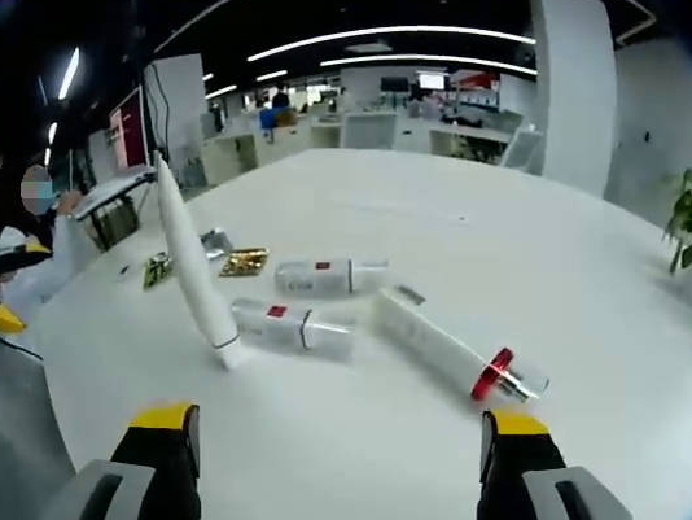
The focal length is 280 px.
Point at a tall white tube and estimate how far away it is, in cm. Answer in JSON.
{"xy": [207, 307], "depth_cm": 19.0}
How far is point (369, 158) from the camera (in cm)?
86.1
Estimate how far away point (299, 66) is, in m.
4.34
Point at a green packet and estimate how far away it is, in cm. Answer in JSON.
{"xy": [160, 265], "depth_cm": 40.4}
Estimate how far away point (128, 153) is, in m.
0.60
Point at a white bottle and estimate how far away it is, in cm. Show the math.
Pixel: (327, 278)
Edges: (276, 281), (385, 274)
Apparent span = √((385 - 276)² + (281 - 274)²) = 109 px
Physical span ≈ 11.8 cm
Depth = focal length × physical span / apparent span = 280 × 11.8 / 109 = 30.3 cm
